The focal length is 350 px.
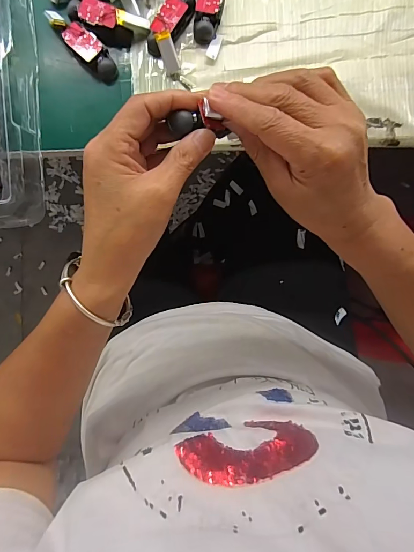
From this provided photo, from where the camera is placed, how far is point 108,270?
0.231 m

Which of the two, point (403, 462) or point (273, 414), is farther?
point (273, 414)

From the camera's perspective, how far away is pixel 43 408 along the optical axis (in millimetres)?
278

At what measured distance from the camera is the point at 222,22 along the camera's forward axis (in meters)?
0.312

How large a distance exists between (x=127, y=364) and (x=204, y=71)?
321 millimetres

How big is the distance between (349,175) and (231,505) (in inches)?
8.32

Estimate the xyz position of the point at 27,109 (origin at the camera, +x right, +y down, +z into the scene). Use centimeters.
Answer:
(-16.7, -15.5, 30.5)

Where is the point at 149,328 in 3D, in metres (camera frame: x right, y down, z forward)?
(-0.070, 0.062, 0.431)

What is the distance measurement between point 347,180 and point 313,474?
180 millimetres

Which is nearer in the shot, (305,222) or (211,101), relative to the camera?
(211,101)

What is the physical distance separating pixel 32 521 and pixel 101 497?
0.048m

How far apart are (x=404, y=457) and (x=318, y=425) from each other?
0.054m

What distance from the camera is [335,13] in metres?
0.316

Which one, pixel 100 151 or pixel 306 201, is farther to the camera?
pixel 306 201

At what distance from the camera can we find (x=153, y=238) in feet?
0.757

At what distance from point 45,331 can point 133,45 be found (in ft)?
0.891

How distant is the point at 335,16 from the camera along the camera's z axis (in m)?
0.316

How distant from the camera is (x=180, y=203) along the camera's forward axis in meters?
1.046

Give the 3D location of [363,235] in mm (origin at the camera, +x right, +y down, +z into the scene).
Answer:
(114, -31, 263)

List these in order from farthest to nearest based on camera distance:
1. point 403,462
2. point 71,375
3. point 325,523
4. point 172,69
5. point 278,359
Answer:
point 278,359, point 172,69, point 71,375, point 403,462, point 325,523

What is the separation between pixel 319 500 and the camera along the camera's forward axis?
214mm

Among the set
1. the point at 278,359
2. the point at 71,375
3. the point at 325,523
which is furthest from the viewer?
the point at 278,359

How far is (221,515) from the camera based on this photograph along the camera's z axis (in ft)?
0.725
